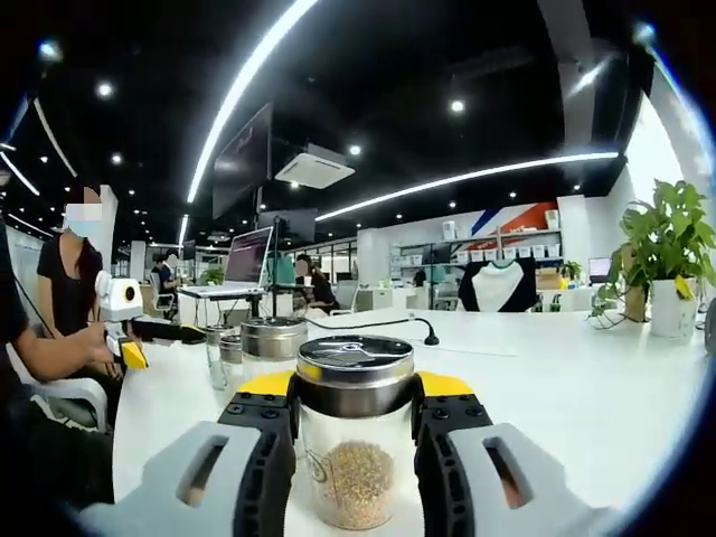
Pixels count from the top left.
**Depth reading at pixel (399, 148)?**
11.2 feet.

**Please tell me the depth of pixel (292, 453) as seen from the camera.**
0.2 feet.

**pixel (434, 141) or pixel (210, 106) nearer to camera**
Pixel (210, 106).

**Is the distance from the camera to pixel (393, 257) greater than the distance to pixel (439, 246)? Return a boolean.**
True

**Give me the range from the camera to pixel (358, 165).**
13.0 feet.

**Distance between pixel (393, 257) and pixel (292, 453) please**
19.6 feet.

